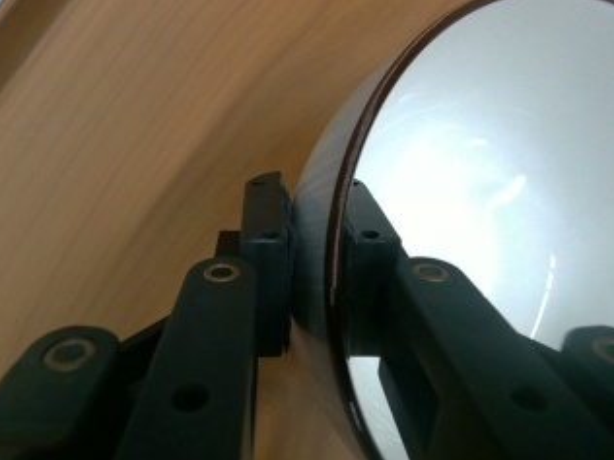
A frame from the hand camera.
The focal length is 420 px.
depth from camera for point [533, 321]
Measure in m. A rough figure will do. Approx. 0.16 m
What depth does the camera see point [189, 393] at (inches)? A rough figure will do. Approx. 2 in
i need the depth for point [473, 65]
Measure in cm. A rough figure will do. Approx. 12 cm
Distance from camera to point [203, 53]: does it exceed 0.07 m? Yes
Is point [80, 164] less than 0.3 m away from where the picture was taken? Yes
